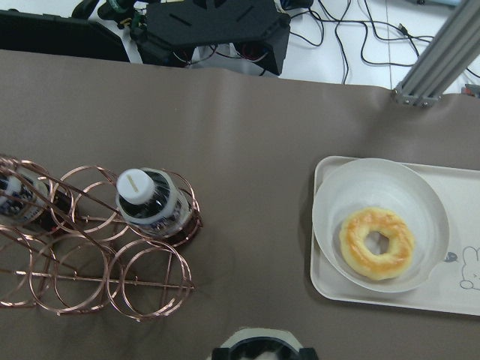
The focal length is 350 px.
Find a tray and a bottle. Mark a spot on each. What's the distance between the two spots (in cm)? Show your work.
Tray: at (451, 290), depth: about 49.4 cm
Bottle: at (152, 205), depth: about 34.1 cm
Gap in the image plane: about 40.7 cm
Depth gap = 49.4 - 34.1 = 15.3 cm
Straight-line distance = sqrt(gap in the image plane^2 + depth gap^2) = sqrt(40.7^2 + 15.3^2) = 43.5 cm
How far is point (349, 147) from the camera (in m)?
0.578
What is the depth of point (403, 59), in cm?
80.2
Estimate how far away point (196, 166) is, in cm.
56.1
